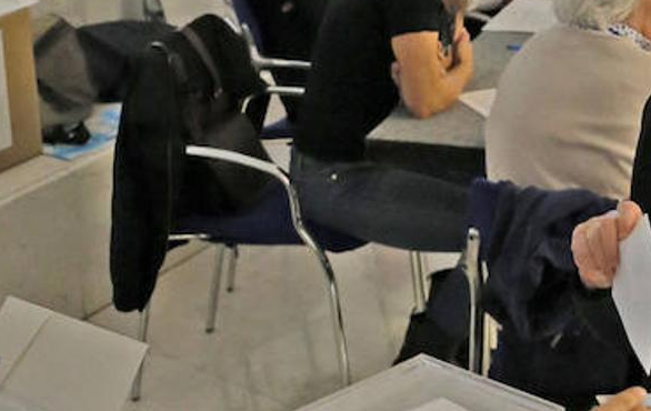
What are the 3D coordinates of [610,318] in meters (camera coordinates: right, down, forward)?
(0.37, 0.15, 2.18)

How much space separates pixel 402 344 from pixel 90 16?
1598mm

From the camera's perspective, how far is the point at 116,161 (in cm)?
401

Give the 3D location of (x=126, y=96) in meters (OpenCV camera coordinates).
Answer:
(-0.47, -0.26, 4.00)

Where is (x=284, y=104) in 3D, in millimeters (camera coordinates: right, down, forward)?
(-118, -294, 4914)

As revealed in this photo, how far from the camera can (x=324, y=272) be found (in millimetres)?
4206

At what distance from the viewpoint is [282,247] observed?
17.0 feet

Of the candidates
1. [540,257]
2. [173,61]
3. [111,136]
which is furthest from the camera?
[111,136]

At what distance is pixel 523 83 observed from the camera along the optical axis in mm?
3407

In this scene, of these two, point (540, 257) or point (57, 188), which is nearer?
point (540, 257)

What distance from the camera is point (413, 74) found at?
398cm

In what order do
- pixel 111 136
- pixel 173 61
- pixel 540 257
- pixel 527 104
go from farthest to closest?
1. pixel 111 136
2. pixel 173 61
3. pixel 527 104
4. pixel 540 257

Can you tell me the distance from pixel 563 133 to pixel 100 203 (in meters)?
1.79

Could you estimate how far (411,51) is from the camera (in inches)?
156

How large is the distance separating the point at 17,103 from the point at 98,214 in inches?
16.2

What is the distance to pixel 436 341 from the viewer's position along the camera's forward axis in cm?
369

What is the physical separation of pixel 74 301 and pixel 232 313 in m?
0.44

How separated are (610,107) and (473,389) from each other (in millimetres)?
1613

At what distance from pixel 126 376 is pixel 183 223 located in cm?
188

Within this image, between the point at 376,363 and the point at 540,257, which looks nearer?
the point at 540,257

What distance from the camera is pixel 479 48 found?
4.50 meters

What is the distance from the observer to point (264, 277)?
500 cm

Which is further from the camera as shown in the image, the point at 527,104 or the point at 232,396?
the point at 232,396
